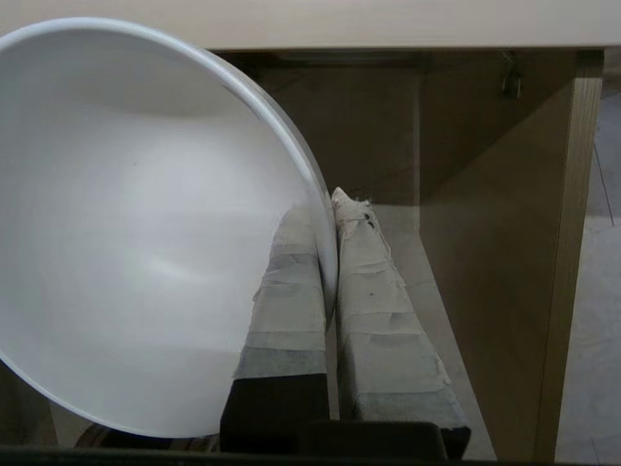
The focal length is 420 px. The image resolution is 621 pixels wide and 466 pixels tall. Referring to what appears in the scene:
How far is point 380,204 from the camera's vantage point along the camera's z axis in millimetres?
1208

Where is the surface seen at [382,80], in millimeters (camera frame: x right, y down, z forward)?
(189, -404, 1123)

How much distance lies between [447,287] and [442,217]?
0.129 m

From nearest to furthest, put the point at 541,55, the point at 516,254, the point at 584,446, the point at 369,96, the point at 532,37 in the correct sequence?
the point at 532,37, the point at 541,55, the point at 516,254, the point at 369,96, the point at 584,446

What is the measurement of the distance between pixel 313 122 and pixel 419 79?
297 mm

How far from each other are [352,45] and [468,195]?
15.56 inches

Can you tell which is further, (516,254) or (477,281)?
(477,281)

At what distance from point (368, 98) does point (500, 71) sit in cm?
76.8

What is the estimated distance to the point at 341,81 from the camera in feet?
3.735

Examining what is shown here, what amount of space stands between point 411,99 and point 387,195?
10.35 inches

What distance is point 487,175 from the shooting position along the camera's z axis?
1.546 feet

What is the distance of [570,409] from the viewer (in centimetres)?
132.6

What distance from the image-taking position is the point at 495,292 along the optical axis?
0.450 metres

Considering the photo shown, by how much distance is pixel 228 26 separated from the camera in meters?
0.228

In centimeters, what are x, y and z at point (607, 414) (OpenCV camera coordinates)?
(92.2, 56.5, 133.5)

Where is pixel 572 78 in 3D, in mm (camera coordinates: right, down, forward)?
(157, -93, 258)

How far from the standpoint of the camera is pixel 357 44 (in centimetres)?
22.5

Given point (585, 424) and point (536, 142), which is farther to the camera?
point (585, 424)

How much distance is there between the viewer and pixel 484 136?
0.477 m

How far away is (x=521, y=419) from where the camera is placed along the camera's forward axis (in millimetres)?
386

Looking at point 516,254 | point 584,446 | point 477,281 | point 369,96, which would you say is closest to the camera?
point 516,254

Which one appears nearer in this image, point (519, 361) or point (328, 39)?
point (328, 39)

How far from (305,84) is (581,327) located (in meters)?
1.049
